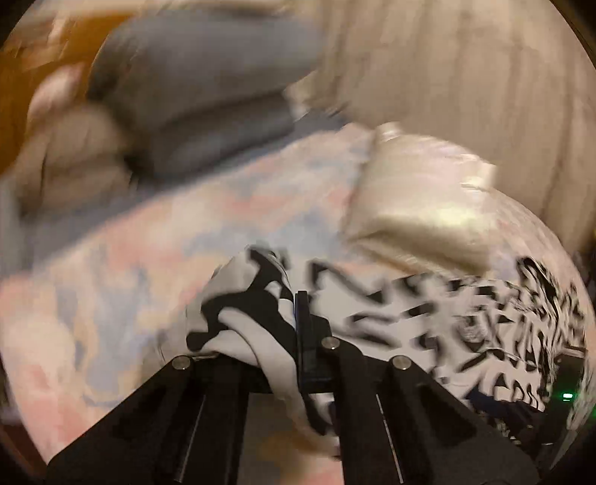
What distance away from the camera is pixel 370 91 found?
1.19m

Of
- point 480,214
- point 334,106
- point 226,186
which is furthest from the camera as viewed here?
point 334,106

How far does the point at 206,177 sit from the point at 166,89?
0.23 meters

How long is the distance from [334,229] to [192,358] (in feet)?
1.16

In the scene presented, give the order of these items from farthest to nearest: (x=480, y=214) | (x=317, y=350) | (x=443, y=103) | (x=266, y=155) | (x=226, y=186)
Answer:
(x=443, y=103) → (x=266, y=155) → (x=226, y=186) → (x=480, y=214) → (x=317, y=350)

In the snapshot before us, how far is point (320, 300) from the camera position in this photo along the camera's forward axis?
0.28m

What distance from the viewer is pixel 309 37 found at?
0.51 metres

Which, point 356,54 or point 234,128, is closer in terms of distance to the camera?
point 234,128

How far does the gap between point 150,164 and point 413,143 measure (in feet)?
2.10

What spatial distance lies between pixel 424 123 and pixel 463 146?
0.29 metres

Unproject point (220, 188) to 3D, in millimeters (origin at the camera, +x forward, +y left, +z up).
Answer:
(456, 161, 112)

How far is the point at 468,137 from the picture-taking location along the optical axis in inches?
39.93

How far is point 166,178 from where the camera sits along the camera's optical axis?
1.671ft

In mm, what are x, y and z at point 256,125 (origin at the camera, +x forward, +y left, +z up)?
(699, 136, 390)

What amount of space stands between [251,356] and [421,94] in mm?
1531

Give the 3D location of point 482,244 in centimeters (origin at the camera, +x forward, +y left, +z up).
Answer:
(29.8, -30.7, -0.6)

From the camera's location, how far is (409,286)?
302 mm

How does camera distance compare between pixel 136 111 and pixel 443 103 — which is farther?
pixel 443 103

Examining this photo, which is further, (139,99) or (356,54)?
(356,54)

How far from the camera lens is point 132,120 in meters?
0.40

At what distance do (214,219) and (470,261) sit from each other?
438 mm

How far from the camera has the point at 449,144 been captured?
43.6cm

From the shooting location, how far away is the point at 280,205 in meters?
0.44
